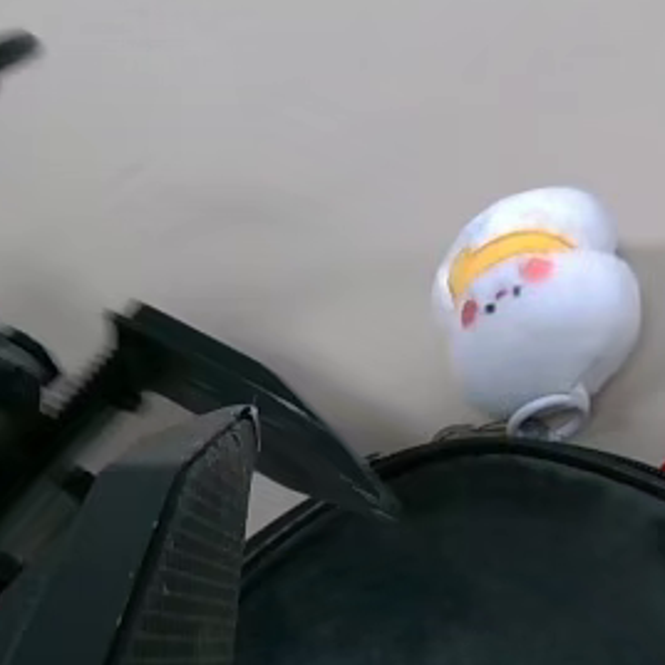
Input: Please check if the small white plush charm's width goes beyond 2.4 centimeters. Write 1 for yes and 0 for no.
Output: 1
